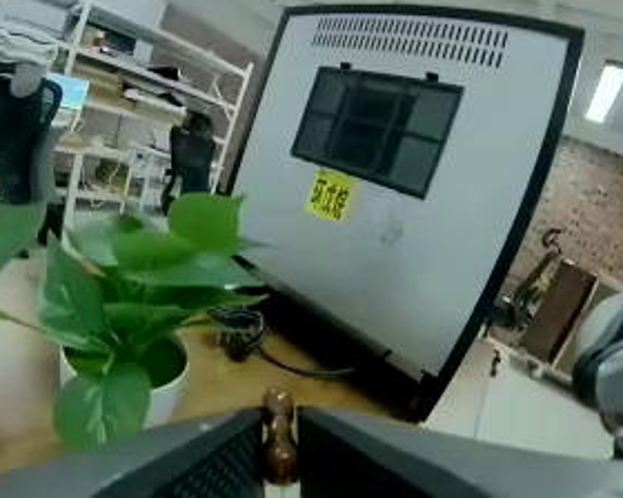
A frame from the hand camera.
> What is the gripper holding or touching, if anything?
A small, rounded, shiny brown object
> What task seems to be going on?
A gripper seems to be picking up or moving a small brown wooden-looking object at a table.
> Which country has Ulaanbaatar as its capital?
Mongolia
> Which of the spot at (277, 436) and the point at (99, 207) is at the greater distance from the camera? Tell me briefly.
That's the point at (99, 207).
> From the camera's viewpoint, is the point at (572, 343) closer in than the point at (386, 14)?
No.
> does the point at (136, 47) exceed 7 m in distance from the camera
No.
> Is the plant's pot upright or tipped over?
The pot is standing upright.
